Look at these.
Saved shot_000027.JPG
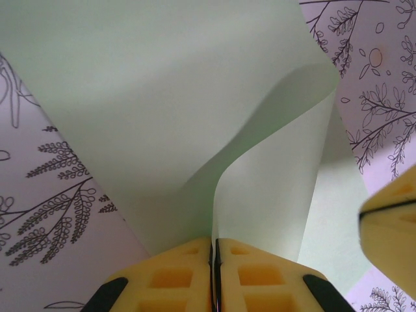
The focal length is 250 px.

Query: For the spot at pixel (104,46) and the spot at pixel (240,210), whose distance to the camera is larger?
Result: The spot at pixel (240,210)
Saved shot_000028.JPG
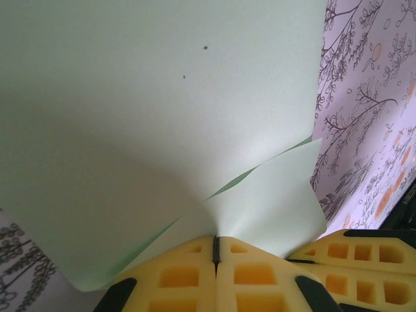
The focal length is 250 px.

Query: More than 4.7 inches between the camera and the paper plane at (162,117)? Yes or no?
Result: No
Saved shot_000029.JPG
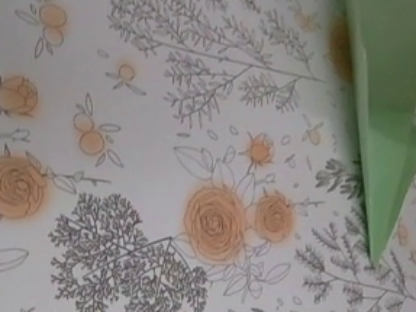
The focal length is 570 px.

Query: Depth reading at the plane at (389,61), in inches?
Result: 14.9 inches
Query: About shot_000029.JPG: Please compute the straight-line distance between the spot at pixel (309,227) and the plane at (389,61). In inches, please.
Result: 5.0 inches
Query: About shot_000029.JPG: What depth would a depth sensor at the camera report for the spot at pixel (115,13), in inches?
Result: 11.2 inches
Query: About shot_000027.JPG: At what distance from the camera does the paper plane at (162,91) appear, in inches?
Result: 3.3 inches
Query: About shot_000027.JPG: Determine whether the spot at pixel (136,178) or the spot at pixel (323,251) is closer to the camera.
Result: The spot at pixel (136,178)
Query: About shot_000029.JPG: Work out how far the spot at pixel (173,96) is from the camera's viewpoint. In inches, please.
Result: 11.6 inches
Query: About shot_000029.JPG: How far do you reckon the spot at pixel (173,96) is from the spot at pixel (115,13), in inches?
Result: 2.0 inches
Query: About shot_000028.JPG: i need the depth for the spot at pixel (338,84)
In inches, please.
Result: 4.6 inches
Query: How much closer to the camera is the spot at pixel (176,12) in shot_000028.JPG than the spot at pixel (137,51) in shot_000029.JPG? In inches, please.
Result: 9.1 inches
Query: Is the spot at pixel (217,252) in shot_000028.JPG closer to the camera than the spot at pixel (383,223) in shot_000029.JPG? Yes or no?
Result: Yes
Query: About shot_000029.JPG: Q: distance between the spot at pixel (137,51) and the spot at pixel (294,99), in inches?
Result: 4.4 inches
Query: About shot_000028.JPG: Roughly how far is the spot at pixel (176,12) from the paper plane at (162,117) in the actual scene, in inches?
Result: 0.9 inches
